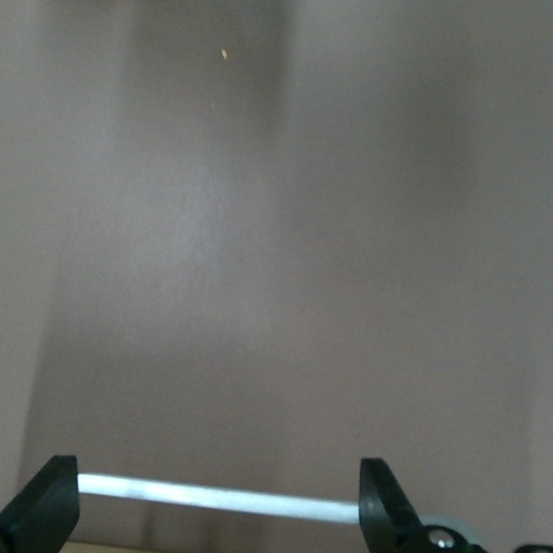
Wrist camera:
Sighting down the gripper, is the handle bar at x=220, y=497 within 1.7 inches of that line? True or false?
false
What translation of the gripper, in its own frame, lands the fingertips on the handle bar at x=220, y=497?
left: 0.3 inches, down: 3.2 inches and forward: 5.8 inches
